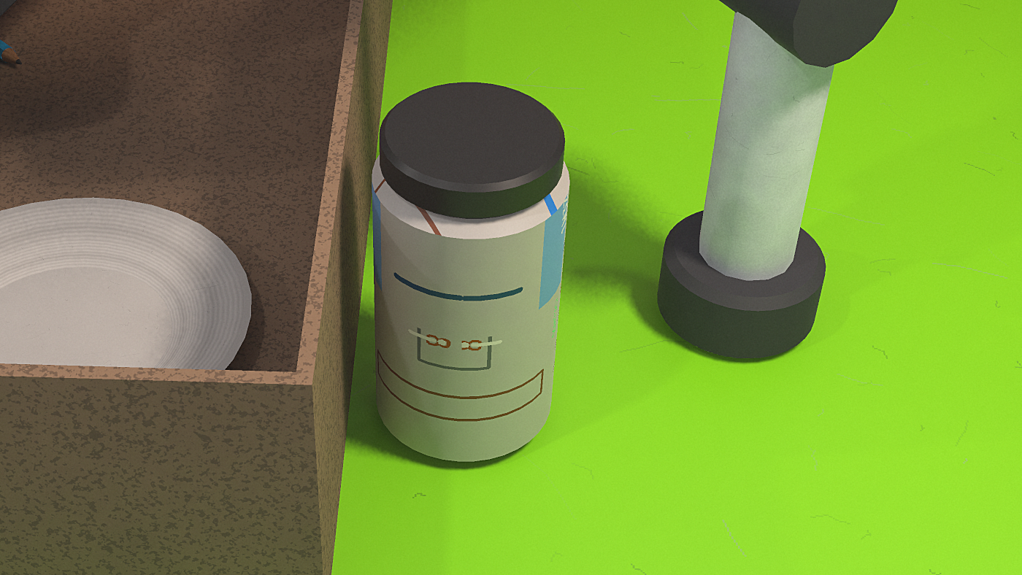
what is distance of the jar at pixel column 467, row 268 to the camera
Answer:
The jar at pixel column 467, row 268 lies at roughly 54.2 cm from the camera.
what is distance of the spot at pixel column 171, row 471 to the camera
Answer:
The spot at pixel column 171, row 471 lies at roughly 50.0 cm from the camera.
what is distance of the spot at pixel column 926, row 138 to the camera
Answer:
The spot at pixel column 926, row 138 lies at roughly 79.6 cm from the camera.
what is distance of the spot at pixel column 562, row 117 to the camera
Answer:
The spot at pixel column 562, row 117 lies at roughly 79.7 cm from the camera.
what is distance of the spot at pixel column 93, row 490 to the camera
Answer:
The spot at pixel column 93, row 490 lies at roughly 50.6 cm from the camera.
what is distance of the spot at pixel column 230, row 484 to the camera
Answer:
The spot at pixel column 230, row 484 lies at roughly 50.4 cm from the camera.
How far is the spot at pixel column 880, row 521 from me, looking through this camera?
Answer:
The spot at pixel column 880, row 521 is at a depth of 60.1 cm.
